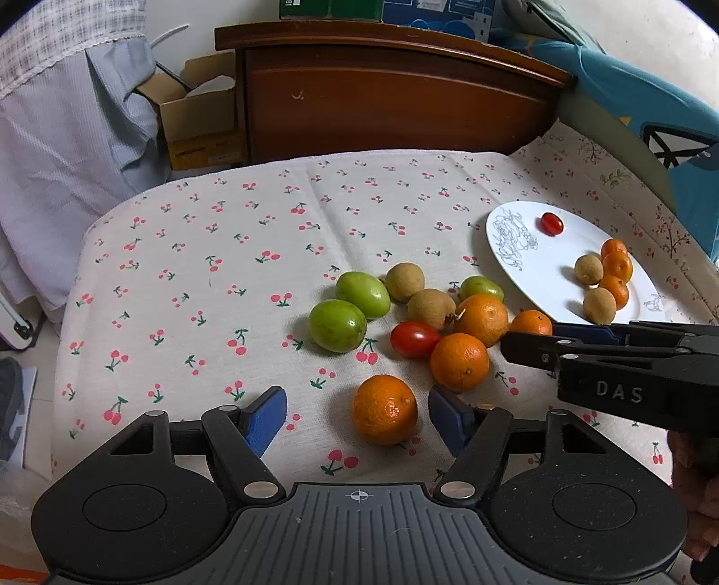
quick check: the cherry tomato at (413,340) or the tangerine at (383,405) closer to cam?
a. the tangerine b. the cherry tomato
a.
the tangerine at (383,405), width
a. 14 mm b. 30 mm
b.
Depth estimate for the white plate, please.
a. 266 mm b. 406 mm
a.
